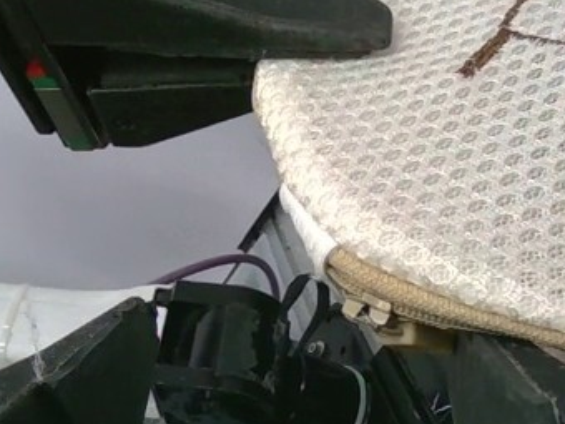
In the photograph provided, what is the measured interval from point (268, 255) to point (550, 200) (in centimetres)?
58.8

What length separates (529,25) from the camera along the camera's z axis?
5.98 inches

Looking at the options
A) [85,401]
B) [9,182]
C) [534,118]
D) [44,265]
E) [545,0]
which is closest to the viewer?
[85,401]

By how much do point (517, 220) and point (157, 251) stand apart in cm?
63.5

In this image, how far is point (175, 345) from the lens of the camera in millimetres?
399

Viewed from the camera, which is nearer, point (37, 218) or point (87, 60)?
point (87, 60)

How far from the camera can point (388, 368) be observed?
0.469 m

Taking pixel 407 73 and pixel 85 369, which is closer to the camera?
pixel 85 369

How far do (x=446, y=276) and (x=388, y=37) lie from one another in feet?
0.211

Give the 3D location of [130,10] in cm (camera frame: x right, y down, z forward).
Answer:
(-3.3, -4.4, 16.0)

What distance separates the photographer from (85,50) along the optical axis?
18.0cm

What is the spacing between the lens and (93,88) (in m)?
0.182

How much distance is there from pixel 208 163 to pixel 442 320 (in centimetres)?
58.9

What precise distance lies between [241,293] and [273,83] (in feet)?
0.891

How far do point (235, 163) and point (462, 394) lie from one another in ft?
1.925

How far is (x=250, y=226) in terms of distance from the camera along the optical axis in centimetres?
74.5

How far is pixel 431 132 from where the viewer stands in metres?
0.140

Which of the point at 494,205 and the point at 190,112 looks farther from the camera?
the point at 190,112

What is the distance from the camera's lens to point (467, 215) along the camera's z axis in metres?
0.124

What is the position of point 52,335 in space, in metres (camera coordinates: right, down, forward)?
(-0.128, 0.069, 0.410)

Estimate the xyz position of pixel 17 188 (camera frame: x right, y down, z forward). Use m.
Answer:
(-0.239, -0.021, 0.672)

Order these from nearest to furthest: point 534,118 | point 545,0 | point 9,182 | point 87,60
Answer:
point 534,118, point 545,0, point 87,60, point 9,182

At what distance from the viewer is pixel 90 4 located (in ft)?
0.525
